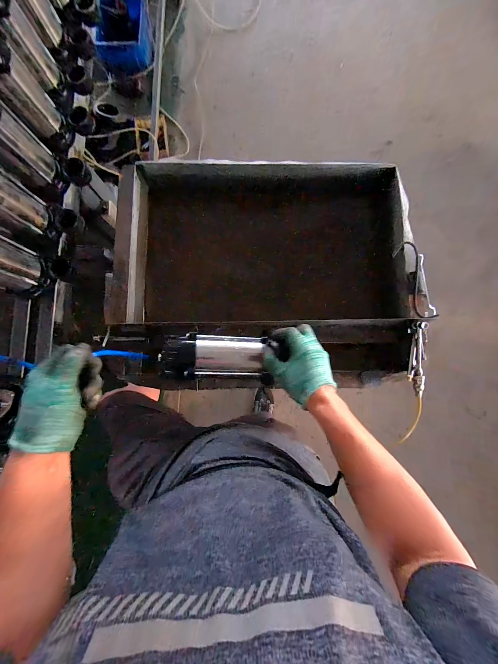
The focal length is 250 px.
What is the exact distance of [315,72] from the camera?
150.9 cm

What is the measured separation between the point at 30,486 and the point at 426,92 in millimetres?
2249

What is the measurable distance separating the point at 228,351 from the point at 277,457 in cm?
20.5

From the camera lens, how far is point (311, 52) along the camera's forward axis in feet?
4.75

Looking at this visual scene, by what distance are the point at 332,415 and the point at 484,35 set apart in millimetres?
1991

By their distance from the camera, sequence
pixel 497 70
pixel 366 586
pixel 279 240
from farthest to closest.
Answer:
pixel 497 70 > pixel 279 240 > pixel 366 586

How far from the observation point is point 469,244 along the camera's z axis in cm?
137.5

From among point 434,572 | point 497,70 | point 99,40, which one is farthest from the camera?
point 99,40

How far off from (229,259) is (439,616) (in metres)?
0.80

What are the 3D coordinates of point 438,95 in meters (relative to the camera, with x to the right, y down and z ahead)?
(1.040, -1.300, 1.371)

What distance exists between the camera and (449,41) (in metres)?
1.25

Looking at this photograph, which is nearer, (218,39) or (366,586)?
(366,586)

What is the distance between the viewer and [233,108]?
161.8 cm

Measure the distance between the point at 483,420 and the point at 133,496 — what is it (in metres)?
1.69

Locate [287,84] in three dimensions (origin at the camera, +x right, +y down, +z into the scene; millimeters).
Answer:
(242, -1539, 1553)

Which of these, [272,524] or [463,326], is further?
[463,326]

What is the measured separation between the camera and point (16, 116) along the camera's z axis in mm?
520

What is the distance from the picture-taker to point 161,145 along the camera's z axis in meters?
1.43

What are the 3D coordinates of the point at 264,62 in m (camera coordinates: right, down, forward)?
(0.090, -1.607, 1.487)

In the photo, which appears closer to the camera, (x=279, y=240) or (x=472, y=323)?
(x=279, y=240)

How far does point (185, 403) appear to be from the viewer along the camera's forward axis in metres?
1.31

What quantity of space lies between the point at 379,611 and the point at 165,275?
0.76 m

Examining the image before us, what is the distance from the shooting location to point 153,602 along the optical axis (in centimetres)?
19.6
